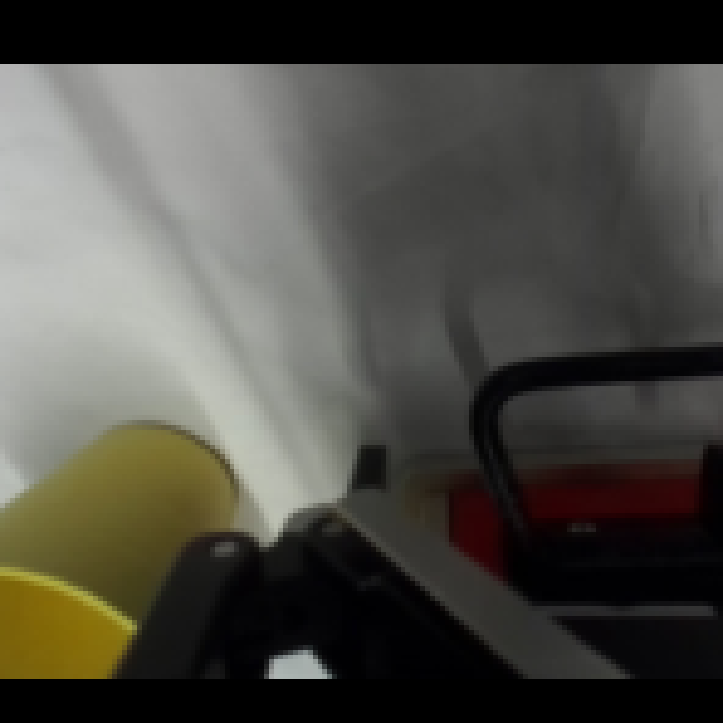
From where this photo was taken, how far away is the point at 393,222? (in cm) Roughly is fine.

~18 centimetres

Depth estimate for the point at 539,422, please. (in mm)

~201 millimetres

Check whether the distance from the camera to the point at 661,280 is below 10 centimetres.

nope

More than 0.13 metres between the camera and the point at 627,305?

yep

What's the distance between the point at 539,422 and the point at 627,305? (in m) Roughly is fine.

~0.05 metres

